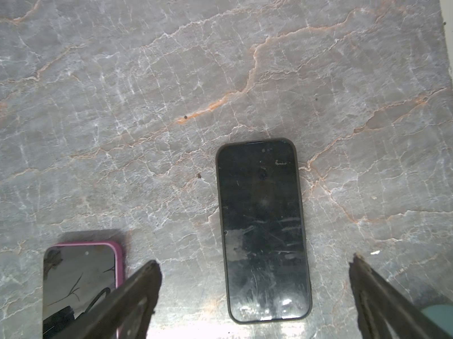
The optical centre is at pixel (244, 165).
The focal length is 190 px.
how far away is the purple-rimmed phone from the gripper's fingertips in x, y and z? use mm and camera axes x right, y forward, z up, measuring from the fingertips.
(-156, 79, -48)
